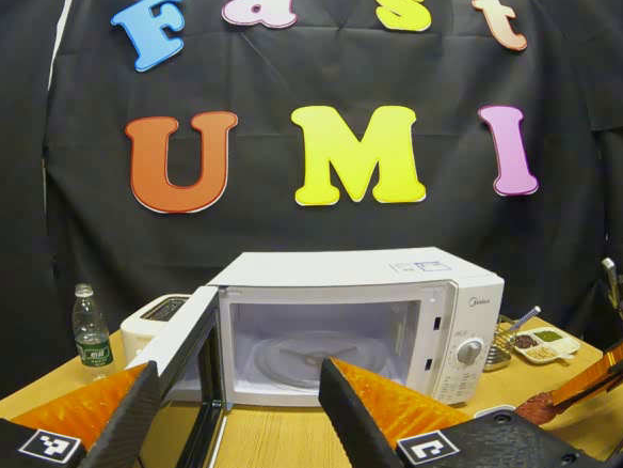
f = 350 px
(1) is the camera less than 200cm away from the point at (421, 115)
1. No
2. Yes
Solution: 2
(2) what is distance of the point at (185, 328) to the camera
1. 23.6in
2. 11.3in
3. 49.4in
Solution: 2
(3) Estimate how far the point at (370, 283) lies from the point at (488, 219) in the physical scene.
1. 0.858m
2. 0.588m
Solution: 2
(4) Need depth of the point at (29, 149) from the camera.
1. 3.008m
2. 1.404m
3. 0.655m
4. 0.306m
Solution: 3
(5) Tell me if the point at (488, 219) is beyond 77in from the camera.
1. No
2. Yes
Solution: 1
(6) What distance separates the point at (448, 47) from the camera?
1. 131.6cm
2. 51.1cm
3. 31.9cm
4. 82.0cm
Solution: 4
